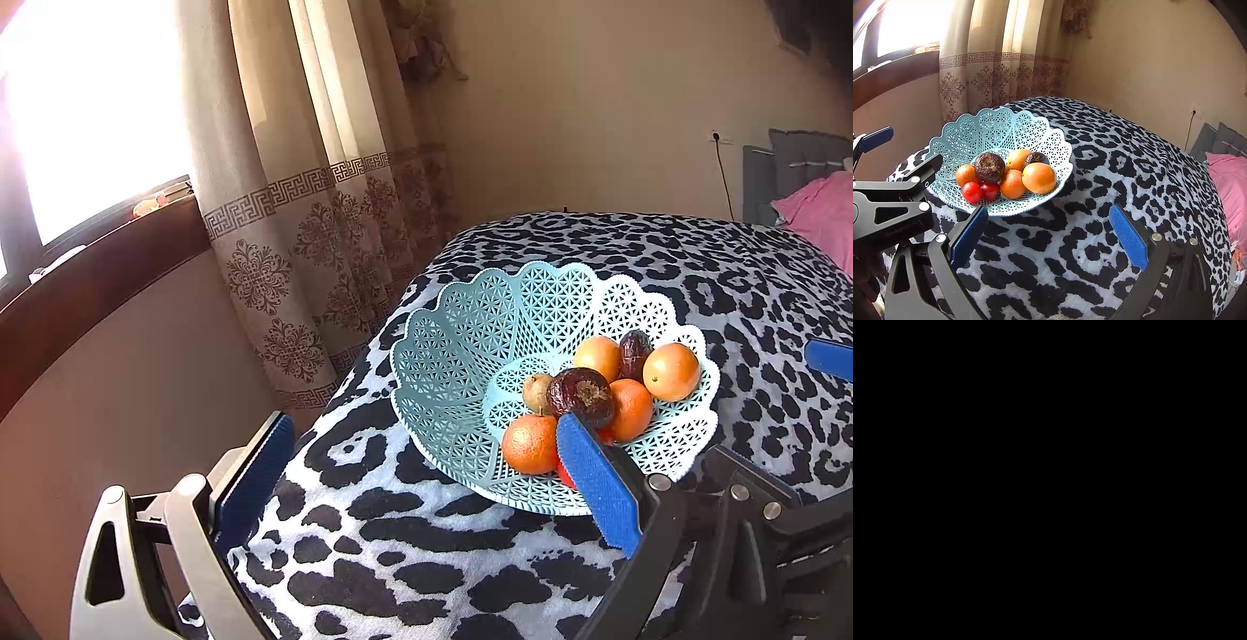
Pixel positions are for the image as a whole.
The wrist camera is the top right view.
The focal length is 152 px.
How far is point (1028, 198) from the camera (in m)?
0.198
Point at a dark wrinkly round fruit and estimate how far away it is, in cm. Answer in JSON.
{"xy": [990, 167], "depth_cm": 18.1}
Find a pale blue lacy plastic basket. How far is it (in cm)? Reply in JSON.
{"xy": [1001, 130], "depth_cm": 28.2}
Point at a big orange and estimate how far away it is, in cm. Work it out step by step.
Pixel: (1039, 177)
Edges: (1021, 177), (1056, 177)
Size in the image = 1056 - 1021 = 35 px
True size ≈ 4.2 cm
Distance from the camera = focal length · true size / size in the image = 152 · 4.2 / 35 = 18.2 cm
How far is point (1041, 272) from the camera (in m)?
0.132
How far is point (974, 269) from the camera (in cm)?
11.7
